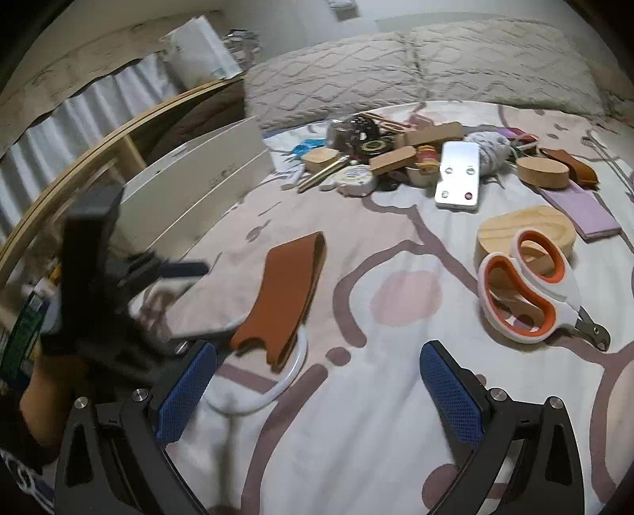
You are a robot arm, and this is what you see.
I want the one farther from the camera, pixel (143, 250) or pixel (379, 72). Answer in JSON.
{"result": "pixel (379, 72)"}

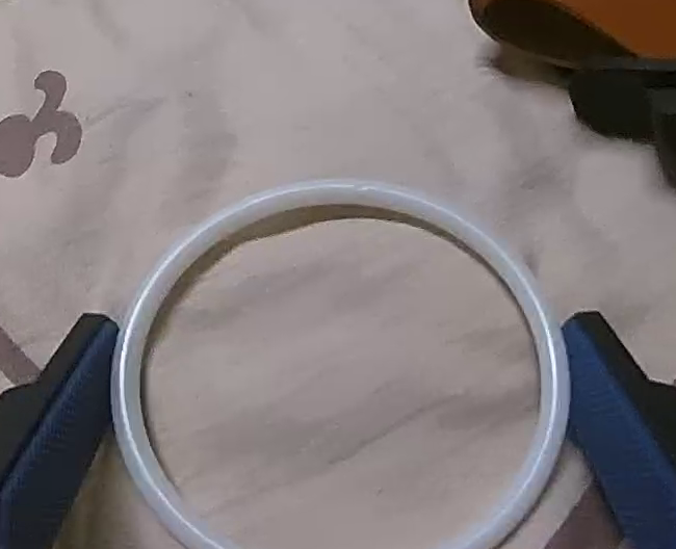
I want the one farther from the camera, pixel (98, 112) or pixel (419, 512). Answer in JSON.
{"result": "pixel (98, 112)"}

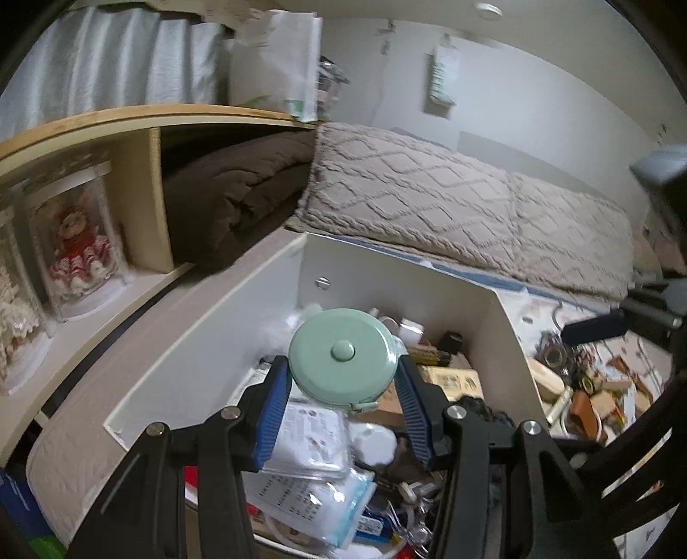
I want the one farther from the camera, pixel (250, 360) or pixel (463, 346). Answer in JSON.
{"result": "pixel (463, 346)"}

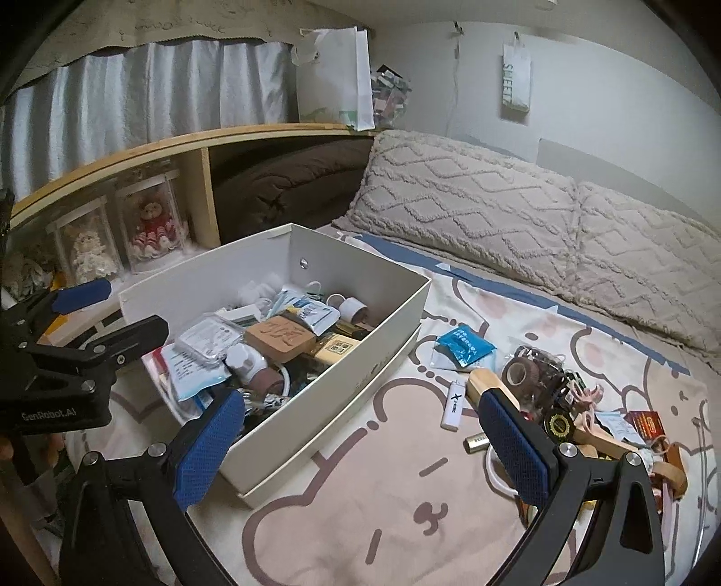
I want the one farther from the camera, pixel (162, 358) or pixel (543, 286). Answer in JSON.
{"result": "pixel (543, 286)"}

